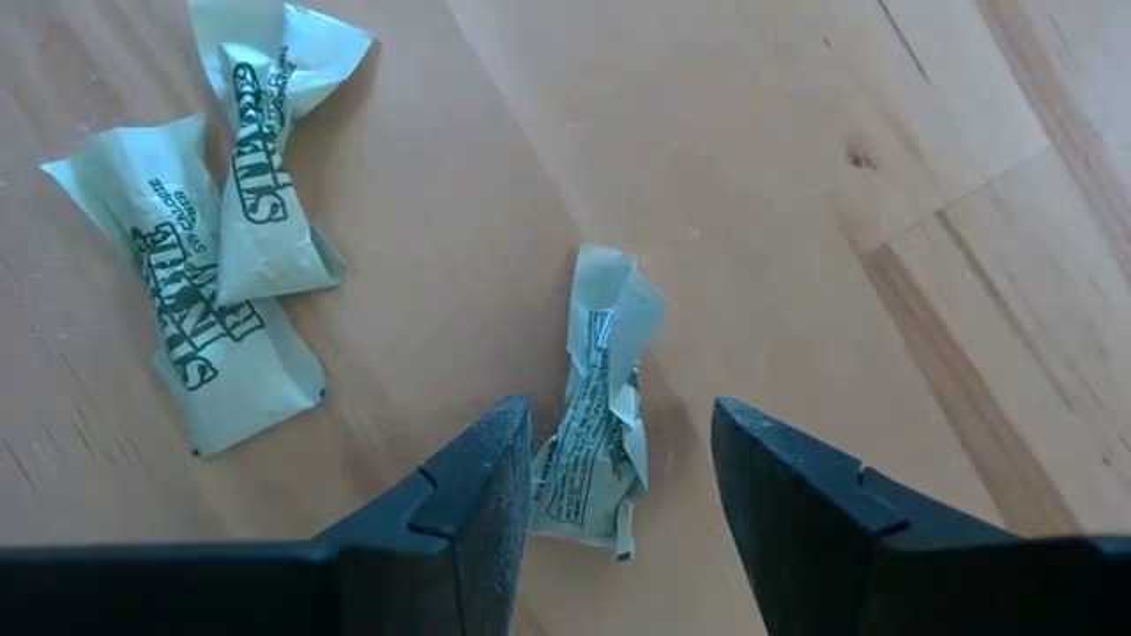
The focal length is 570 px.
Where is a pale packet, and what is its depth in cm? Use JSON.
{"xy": [591, 461], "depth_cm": 10.8}
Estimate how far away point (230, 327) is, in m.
0.107
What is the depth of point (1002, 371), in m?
0.112
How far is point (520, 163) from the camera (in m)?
0.111
